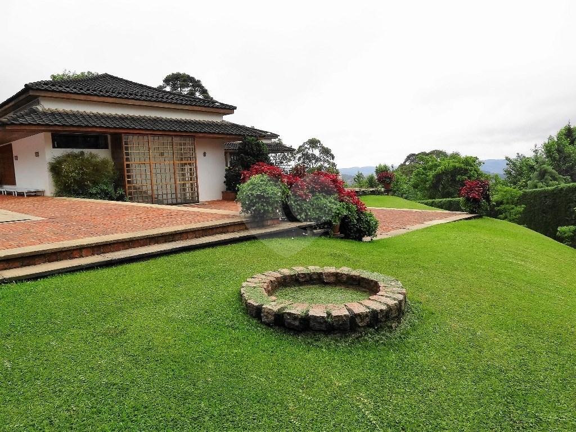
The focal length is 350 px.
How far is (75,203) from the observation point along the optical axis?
360 inches

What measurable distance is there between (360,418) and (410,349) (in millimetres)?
851

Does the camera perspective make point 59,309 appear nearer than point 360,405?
No

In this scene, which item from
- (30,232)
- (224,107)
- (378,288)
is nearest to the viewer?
(378,288)

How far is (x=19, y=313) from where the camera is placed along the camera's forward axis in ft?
9.41

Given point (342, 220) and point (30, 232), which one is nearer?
point (30, 232)

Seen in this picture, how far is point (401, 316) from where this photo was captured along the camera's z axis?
3.04 meters

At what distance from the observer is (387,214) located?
11.9 metres

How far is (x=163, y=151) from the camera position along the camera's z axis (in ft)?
41.1

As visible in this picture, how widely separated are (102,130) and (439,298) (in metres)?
10.5

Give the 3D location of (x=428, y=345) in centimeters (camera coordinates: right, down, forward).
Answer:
(106, 98, 267)

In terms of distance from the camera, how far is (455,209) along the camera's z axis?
1975 cm

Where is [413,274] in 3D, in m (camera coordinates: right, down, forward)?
(1.56, 0.72, 4.38)

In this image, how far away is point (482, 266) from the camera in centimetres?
489

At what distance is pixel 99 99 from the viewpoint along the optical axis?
463 inches

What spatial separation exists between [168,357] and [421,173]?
2685 centimetres

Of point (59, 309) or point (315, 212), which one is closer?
point (59, 309)

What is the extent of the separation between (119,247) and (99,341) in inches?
89.9

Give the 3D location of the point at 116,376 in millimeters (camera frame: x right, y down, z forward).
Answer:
(-1053, 987, 2168)

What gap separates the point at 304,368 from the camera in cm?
234

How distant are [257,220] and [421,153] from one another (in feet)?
125

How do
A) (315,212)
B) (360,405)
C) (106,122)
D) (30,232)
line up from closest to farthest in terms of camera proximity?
(360,405)
(30,232)
(315,212)
(106,122)

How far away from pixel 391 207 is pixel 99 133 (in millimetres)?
10905
